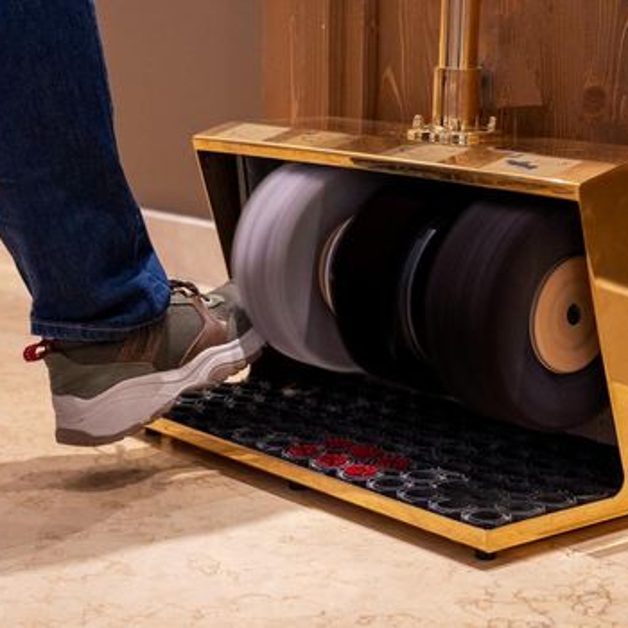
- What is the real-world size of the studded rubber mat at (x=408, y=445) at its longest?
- 0.45 meters
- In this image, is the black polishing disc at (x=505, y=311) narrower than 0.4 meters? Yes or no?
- yes
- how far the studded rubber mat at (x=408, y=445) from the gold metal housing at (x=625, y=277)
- 0.33 meters
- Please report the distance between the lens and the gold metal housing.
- 2.21 meters
